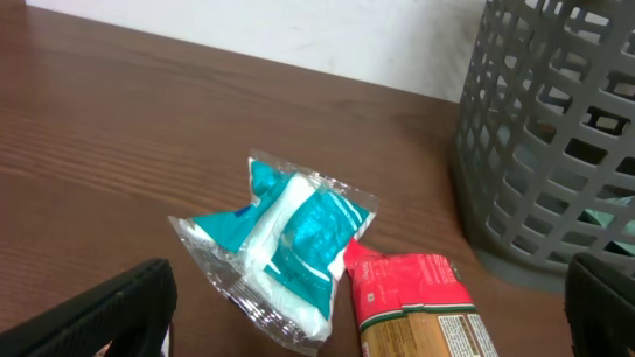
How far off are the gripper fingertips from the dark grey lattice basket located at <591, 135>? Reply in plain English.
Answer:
190 mm.
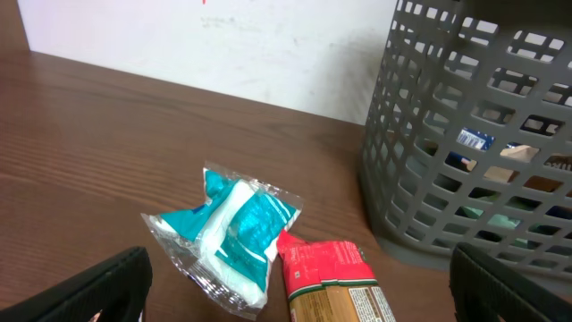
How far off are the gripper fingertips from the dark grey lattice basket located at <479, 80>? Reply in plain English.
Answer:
185 mm.
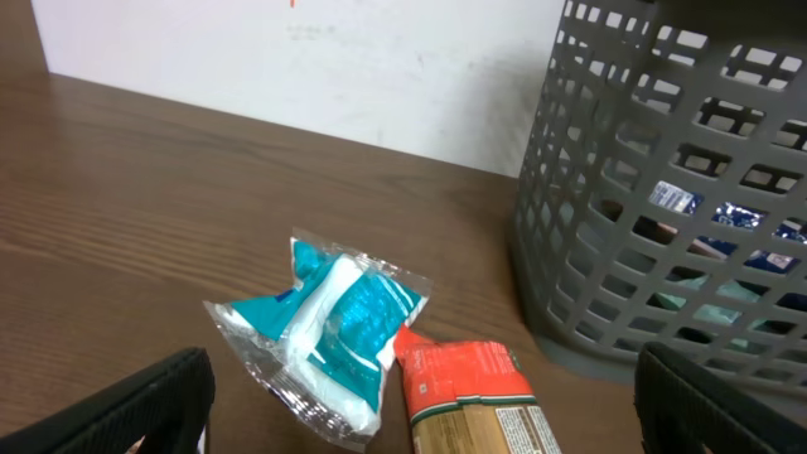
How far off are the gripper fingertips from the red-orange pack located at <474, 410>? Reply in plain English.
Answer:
161 mm.
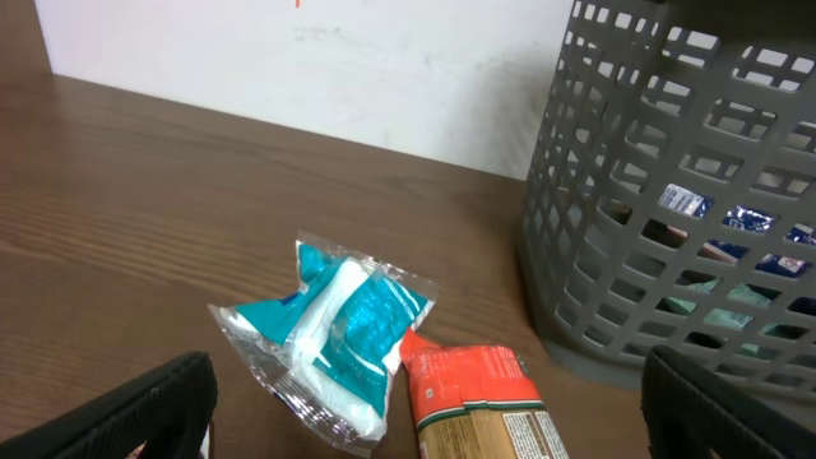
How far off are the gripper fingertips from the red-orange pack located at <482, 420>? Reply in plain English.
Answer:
160 mm.
